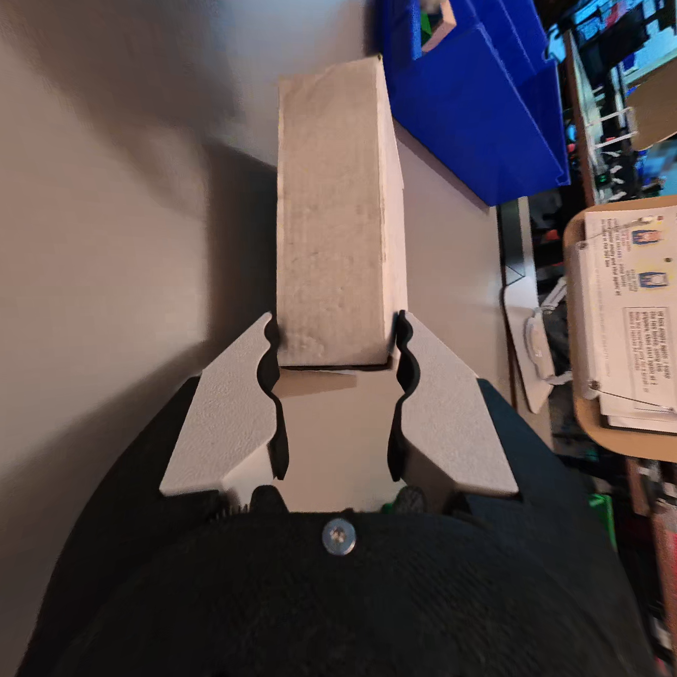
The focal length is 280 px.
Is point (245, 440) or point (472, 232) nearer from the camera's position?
point (245, 440)

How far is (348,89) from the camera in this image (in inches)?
5.29

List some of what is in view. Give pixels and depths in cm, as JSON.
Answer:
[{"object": "blue plastic bin", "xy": [476, 110], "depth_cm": 29.7}, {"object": "white mailer box", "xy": [329, 219], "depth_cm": 13.2}]

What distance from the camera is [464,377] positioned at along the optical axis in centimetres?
9.0

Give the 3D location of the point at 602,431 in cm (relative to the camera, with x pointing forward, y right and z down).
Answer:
(34.5, 32.1, 11.3)

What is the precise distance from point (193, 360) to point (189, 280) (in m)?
0.05

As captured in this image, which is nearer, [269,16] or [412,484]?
[412,484]

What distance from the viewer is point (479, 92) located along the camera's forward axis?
0.908 ft

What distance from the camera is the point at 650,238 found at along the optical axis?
0.37 metres

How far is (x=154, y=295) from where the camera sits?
0.498 ft

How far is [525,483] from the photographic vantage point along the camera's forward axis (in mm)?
62

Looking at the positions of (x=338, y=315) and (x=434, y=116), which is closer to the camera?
(x=338, y=315)

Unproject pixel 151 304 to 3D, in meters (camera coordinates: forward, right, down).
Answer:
(0.151, -0.099, -0.018)

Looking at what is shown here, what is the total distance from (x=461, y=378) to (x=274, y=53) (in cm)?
28.2

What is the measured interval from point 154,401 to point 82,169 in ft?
0.39

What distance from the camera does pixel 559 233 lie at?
177.5 centimetres

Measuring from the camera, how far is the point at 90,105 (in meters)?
0.14

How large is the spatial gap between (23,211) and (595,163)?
219.0 centimetres
